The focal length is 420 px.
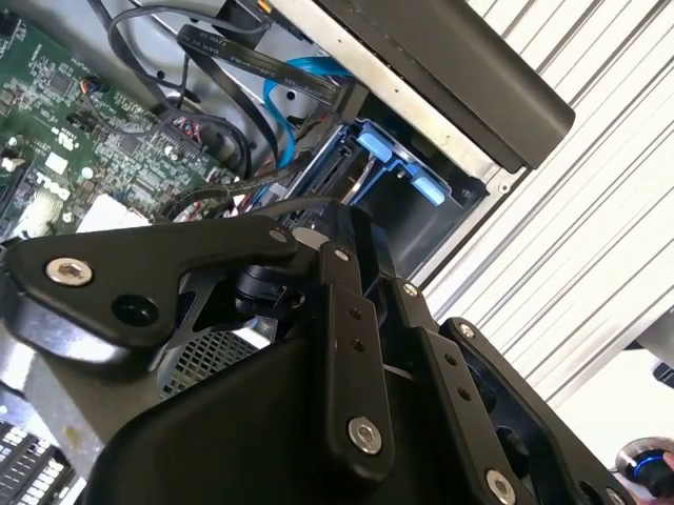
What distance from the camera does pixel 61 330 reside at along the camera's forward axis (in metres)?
0.06

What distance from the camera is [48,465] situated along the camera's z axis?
342mm

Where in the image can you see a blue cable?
(313,66)

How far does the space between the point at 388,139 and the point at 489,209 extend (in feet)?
0.17

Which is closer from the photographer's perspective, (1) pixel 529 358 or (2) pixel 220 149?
(2) pixel 220 149

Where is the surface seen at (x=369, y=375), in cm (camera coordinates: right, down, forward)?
(0.6, 2.3, 7.8)

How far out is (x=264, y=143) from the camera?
1.042ft

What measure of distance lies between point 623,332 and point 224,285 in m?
0.43

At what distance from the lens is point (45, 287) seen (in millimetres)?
65

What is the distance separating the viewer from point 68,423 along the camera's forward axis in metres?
0.06

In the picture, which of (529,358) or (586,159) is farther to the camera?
(529,358)

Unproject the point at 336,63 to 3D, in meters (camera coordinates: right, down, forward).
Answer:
(0.000, -0.075, 0.165)

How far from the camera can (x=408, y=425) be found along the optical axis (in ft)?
0.26

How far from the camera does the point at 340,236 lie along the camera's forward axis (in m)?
0.14

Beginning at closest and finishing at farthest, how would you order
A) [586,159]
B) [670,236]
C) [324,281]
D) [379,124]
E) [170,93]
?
1. [324,281]
2. [379,124]
3. [170,93]
4. [586,159]
5. [670,236]

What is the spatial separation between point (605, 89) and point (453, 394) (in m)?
0.34

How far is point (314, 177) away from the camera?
19.2 centimetres
